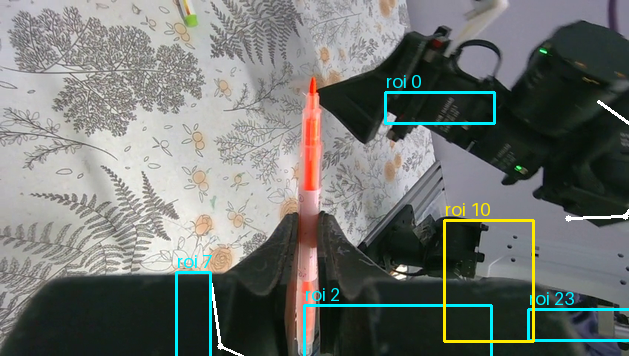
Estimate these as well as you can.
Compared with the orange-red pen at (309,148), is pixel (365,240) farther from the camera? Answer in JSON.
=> {"answer": true}
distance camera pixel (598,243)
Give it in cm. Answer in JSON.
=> {"answer_cm": 65.8}
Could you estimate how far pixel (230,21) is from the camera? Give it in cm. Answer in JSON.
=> {"answer_cm": 32.2}
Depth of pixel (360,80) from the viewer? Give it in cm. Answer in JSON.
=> {"answer_cm": 28.7}
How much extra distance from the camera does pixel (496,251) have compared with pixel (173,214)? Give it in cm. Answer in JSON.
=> {"answer_cm": 15.7}
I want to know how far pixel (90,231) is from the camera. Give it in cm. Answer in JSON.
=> {"answer_cm": 22.4}
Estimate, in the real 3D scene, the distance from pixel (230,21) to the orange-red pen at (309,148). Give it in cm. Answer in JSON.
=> {"answer_cm": 25.7}
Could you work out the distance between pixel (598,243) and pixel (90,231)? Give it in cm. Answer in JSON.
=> {"answer_cm": 87.2}
